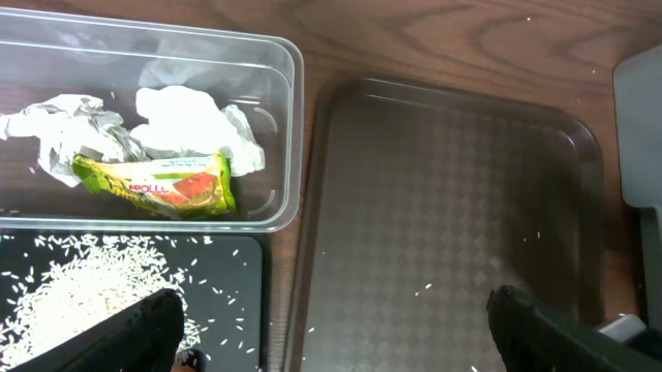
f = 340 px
Range to the point at (619, 70)?

~38.3 cm

How much more distant from the viewpoint is the point at (535, 98) than the point at (268, 117)?

~4.8 cm

How far are the point at (619, 70) and the point at (268, 117) from each other?

~40.2 cm

what depth is the point at (212, 125) at

~27.5 cm

How far away from the viewer does the point at (463, 274) sit?

~32.4 cm

Give the depth of the point at (9, 153) relative to the camera.

~28.2 cm

Please report the distance between the lens and the point at (338, 224).

~31.4 cm

How much is the distance from the point at (338, 224) to the point at (535, 98)?

~25.9 cm

